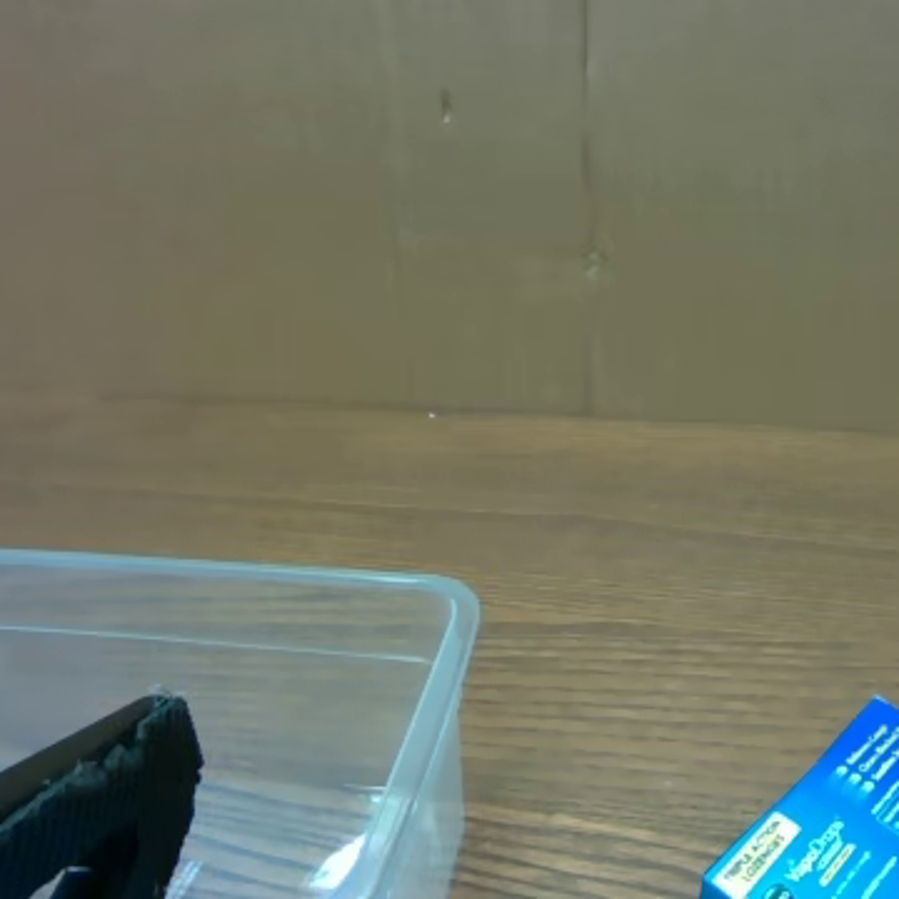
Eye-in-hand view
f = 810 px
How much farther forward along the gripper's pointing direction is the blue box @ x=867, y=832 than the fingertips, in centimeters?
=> about 11.6cm
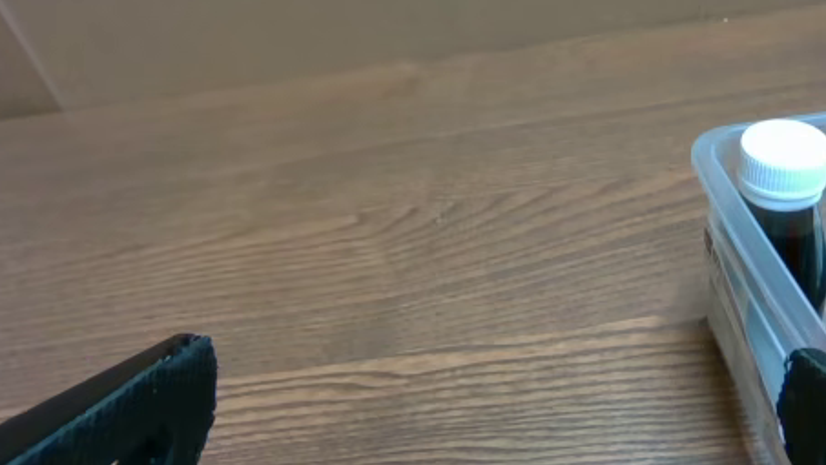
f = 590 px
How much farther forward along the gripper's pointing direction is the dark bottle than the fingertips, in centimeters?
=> about 10.7cm
